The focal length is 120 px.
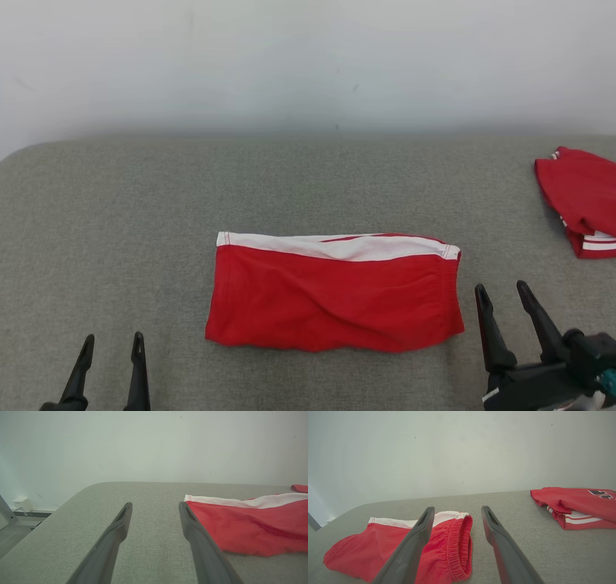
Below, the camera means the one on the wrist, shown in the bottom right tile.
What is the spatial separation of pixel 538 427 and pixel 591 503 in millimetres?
373

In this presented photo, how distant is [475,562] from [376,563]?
183 millimetres

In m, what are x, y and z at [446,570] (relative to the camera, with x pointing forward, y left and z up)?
(0.163, 0.021, -0.090)

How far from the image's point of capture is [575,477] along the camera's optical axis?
0.504 m

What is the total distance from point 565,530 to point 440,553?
0.250 m

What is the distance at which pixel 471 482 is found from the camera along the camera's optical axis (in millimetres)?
603

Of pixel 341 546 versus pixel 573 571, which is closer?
pixel 573 571

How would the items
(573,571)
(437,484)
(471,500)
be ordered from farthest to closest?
1. (437,484)
2. (471,500)
3. (573,571)

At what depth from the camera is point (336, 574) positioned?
0.759 feet

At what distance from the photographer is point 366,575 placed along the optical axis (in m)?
0.205

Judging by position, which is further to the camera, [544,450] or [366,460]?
[366,460]

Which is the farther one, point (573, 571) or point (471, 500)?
point (471, 500)

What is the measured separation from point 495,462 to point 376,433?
1.972 ft

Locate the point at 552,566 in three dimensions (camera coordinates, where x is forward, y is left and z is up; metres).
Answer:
(0.178, -0.142, -0.095)

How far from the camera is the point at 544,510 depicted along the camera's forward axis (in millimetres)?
294

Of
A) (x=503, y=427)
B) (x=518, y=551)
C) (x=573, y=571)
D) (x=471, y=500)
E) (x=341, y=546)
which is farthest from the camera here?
(x=503, y=427)

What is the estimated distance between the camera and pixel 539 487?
55.5 cm

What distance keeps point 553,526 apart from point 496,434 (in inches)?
16.70

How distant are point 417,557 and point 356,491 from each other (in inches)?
38.62

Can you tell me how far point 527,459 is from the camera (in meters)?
0.510

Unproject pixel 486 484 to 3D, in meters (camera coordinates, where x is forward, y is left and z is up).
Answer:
(0.593, -0.128, 0.112)

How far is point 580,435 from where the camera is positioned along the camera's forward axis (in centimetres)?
43.5

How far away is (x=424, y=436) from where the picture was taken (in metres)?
0.541
